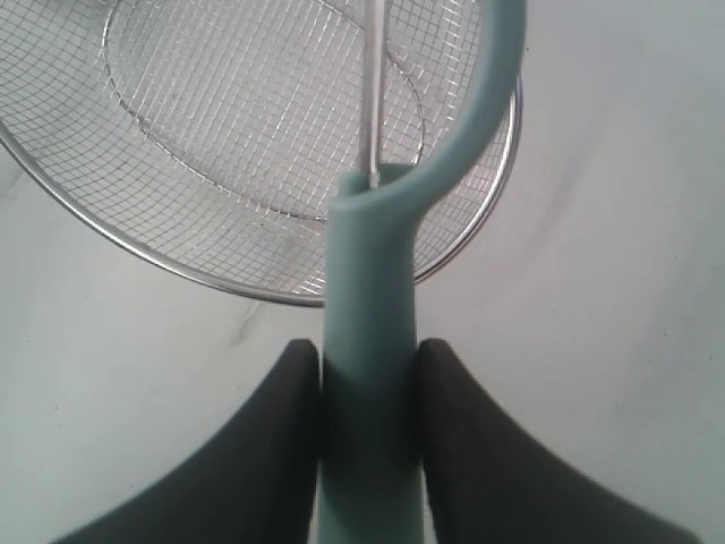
[request] Give me the range from the camera to the peeler at (x=380, y=294). Give it in inches. Leave out the unit.
[reply] 4.1
[request] In this image, which is closer: the basket at (x=147, y=256) or the spot at (x=288, y=68)?
[reply] basket at (x=147, y=256)
[request] Taking 5 in as the threshold, is the spot at (x=373, y=18) beyond it from the camera? (yes/no)
[reply] Yes.
[request] I want to know how far the spot at (x=25, y=421) is from the camera. Give it in inches. Leave out the unit.
[reply] 14.5
[request] Which has the lower depth value, the spot at (x=330, y=472) or the spot at (x=153, y=65)?
[reply] spot at (x=330, y=472)
[request] I want to know how far the spot at (x=238, y=396) is from the camera. Give it in inches. Leave out the unit.
[reply] 13.7
[request] Now find how far the basket at (x=147, y=256) is from the spot at (x=238, y=396). Give it in inches. Leave out the unit.
[reply] 4.4
[request] Along the viewing direction, how far away is the spot at (x=70, y=315) in inches? Leave out the unit.
[reply] 14.2
